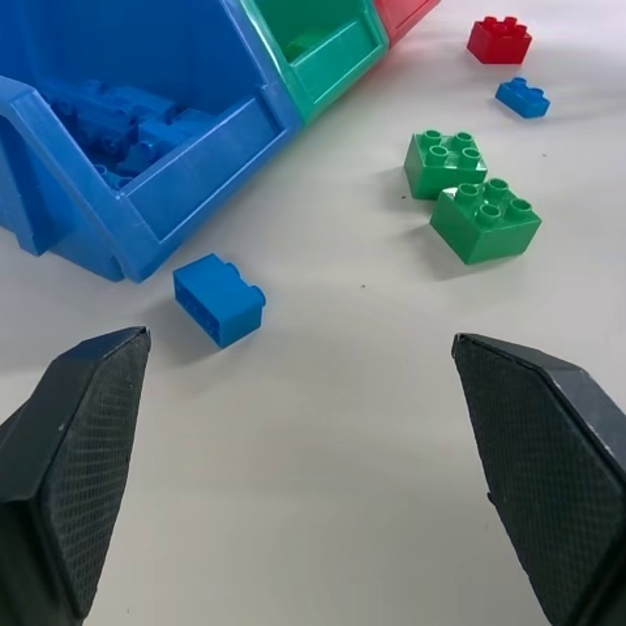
Is the width of the blue block seen at (x=219, y=299) above 6cm? nope
